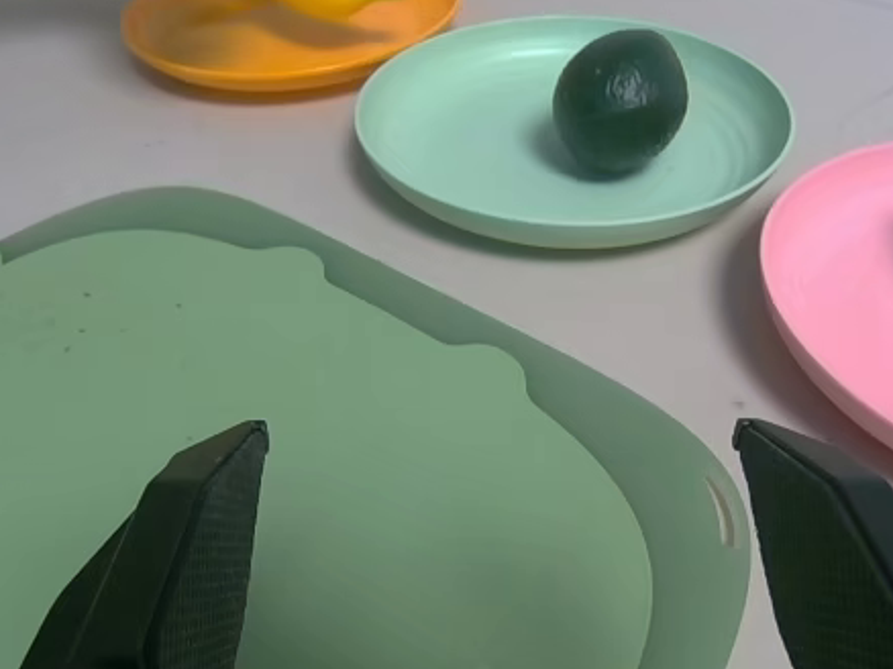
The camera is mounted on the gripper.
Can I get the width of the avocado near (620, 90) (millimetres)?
56 millimetres.
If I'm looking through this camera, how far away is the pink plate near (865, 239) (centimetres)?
31.3 centimetres.
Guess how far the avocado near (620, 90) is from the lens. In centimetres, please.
32.8 centimetres.
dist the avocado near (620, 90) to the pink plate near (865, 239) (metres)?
0.114 metres.
